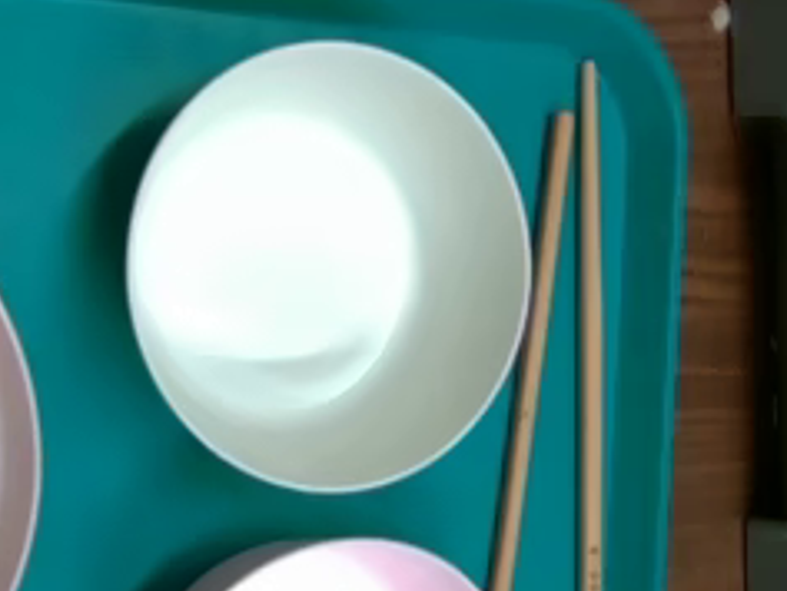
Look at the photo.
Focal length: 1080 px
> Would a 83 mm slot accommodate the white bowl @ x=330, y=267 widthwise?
nope
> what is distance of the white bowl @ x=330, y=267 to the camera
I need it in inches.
13.2 in
